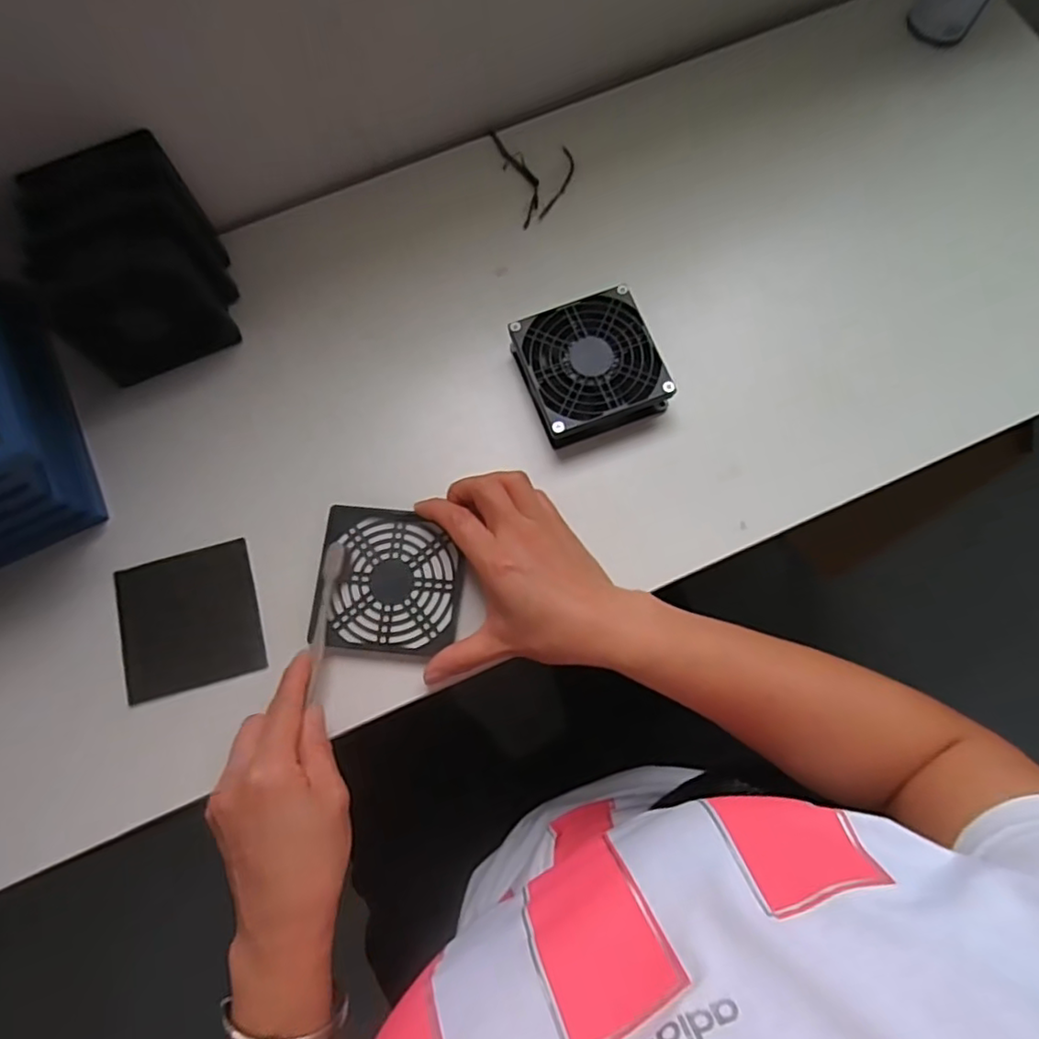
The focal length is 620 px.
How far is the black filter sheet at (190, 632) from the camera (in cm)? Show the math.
Endpoints: (120, 639), (258, 604)
Physical span ≈ 9.8 cm
Apparent span = sqrt((258 - 120)^2 + (639 - 604)^2) = 142 px
Depth = focal length * physical span / apparent span = 620 * 9.8 / 142 = 42.8 cm
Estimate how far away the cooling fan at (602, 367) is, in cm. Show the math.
Endpoints: (528, 390), (656, 345)
Physical span ≈ 9.9 cm
Apparent span = sqrt((656 - 528)^2 + (390 - 345)^2) = 136 px
Depth = focal length * physical span / apparent span = 620 * 9.9 / 136 = 45.1 cm
